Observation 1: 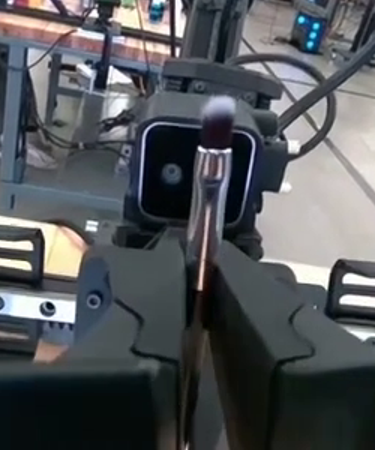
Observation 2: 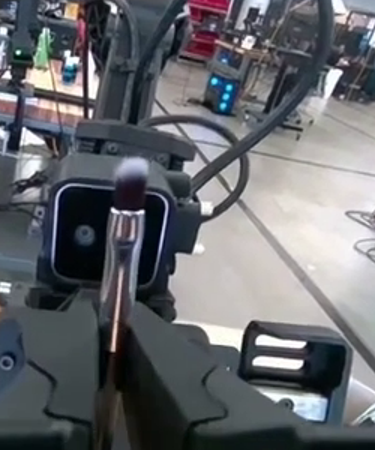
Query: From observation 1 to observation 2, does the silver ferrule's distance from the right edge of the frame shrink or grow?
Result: grow
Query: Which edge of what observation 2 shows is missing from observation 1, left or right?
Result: right
